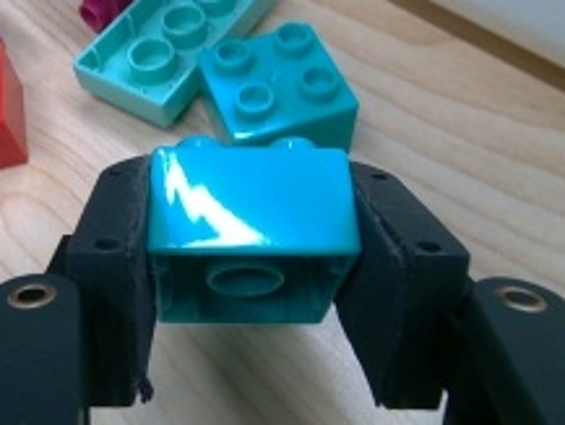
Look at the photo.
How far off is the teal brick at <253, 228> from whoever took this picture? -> 8 cm
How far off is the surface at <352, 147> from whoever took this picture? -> 15 cm
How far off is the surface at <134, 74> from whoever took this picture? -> 15 cm
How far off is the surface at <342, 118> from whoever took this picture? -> 14 cm
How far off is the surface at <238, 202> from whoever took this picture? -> 9 cm
